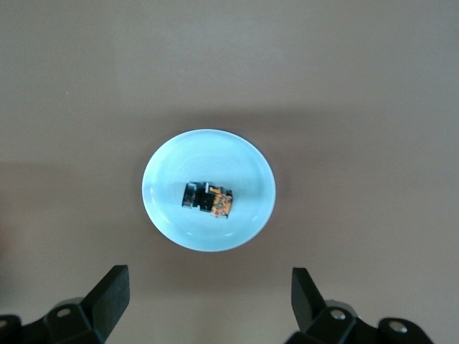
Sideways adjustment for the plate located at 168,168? Left: 2.9 in
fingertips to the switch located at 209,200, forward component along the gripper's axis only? 8.3 in
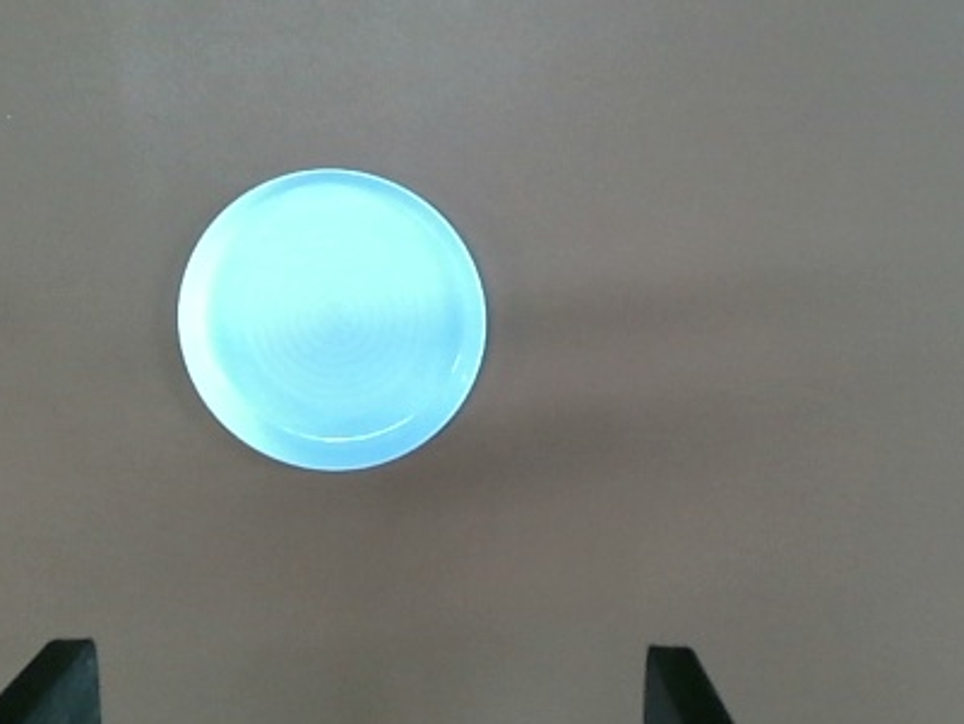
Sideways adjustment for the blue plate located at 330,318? Left: 2.2 in
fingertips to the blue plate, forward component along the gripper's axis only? 16.4 in
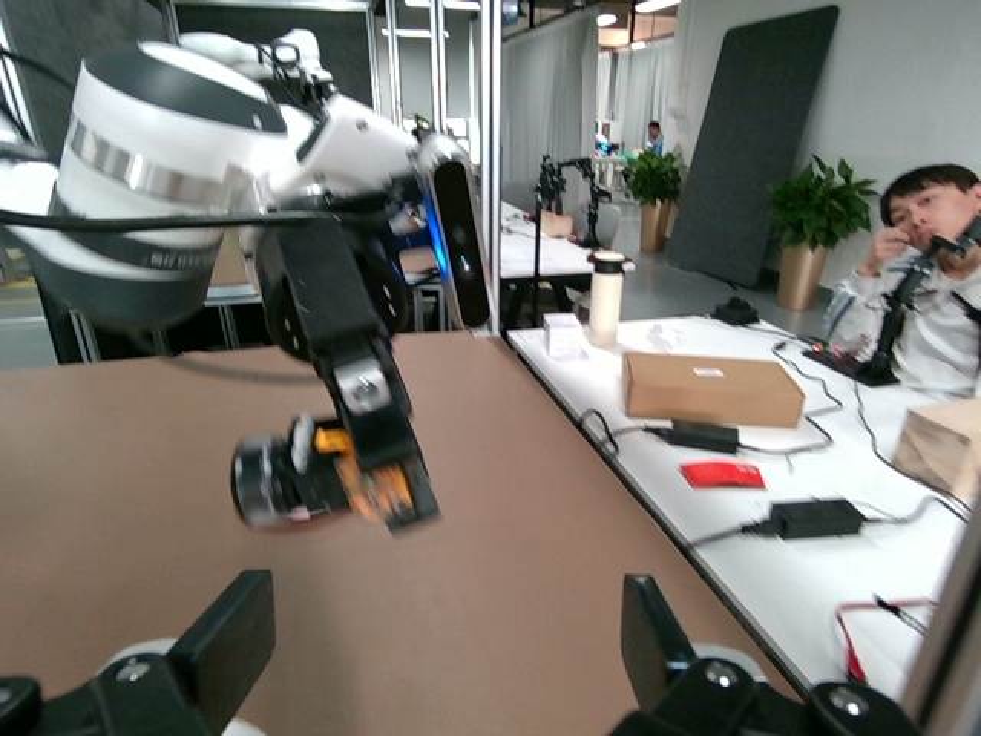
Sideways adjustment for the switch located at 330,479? Left: 3.2 in
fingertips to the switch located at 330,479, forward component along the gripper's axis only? 6.8 in
